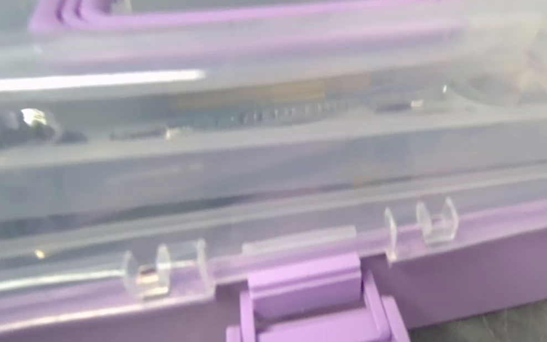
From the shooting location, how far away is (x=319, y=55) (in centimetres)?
8.8

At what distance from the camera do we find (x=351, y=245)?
0.329 ft

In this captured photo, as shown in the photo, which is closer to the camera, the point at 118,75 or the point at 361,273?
the point at 118,75

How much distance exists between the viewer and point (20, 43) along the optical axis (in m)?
0.09

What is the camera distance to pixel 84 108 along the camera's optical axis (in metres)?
0.09

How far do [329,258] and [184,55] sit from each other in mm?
59

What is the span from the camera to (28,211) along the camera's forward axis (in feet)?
0.32

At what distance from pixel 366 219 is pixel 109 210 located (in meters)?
0.07

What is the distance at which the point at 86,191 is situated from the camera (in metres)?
0.10

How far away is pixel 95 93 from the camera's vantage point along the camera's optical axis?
8.5cm

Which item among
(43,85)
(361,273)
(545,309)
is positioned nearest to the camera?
(43,85)

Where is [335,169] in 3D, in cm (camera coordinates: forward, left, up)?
(10.3, -1.8, 0.0)

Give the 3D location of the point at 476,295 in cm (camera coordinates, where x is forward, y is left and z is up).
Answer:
(13.6, -8.2, -4.7)

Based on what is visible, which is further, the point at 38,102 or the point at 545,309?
the point at 545,309

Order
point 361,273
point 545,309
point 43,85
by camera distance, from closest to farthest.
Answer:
point 43,85, point 361,273, point 545,309

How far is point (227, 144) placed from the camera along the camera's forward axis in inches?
3.59

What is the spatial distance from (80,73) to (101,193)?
2.7 cm

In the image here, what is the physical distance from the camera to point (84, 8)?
0.344 feet

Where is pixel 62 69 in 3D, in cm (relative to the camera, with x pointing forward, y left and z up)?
(8.4, 4.2, 1.9)

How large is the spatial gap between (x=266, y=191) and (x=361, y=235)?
2.9 cm

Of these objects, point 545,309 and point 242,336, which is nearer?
point 242,336

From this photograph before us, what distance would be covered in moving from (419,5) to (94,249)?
0.339 ft

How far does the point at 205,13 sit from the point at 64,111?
0.04 meters
